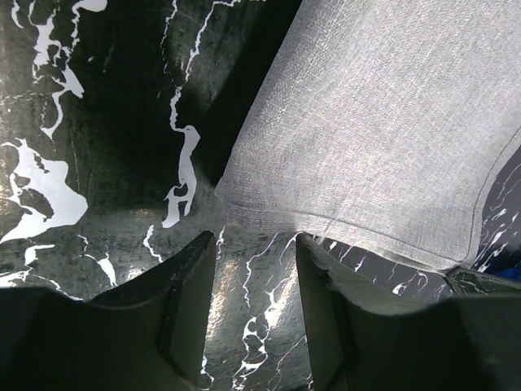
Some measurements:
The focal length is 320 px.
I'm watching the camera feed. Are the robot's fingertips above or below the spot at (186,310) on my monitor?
above
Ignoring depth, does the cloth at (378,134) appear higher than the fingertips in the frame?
yes
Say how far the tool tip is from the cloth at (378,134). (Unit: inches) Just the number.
3.7
